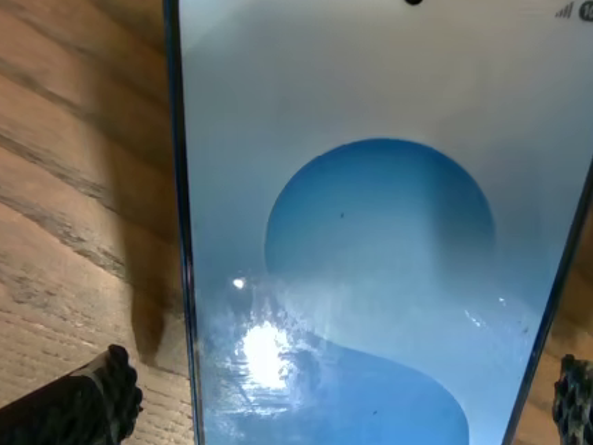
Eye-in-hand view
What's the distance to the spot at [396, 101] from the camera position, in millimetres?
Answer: 70 millimetres
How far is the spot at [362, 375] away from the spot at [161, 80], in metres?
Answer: 0.070 metres
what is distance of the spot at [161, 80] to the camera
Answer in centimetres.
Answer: 8.3 centimetres
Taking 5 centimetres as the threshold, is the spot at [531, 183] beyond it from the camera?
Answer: yes
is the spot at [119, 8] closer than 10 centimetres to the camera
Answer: yes
